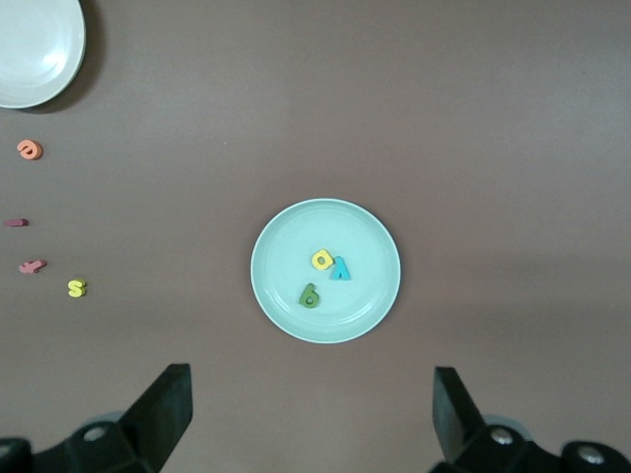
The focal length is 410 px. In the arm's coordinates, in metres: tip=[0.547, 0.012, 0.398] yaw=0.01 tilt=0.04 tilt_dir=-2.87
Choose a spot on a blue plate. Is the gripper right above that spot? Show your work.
Blue plate: pixel (338, 226)
Spot straight below the gripper: (344, 233)
Error right in the picture: about -0.008 m
Error up in the picture: about 0.008 m
Picture right, in the arm's axes = (cos(yaw), sin(yaw)) = (cos(0.01), sin(0.01)) = (1.000, 0.010)
Picture up, in the arm's axes = (-sin(yaw), cos(yaw)) = (-0.010, 1.000)
Move = error right * picture right + error up * picture up = -0.008 * (1.000, 0.010) + 0.008 * (-0.010, 1.000) = (-0.008, 0.008) m
Target = tip + move = (0.547, 0.012) + (-0.008, 0.008) = (0.539, 0.020) m
Length of the move = sqrt((-0.008)^2 + 0.008^2) = 0.011 m
Lined up (within 0.02 m)? 0.011 < 0.02, so yes
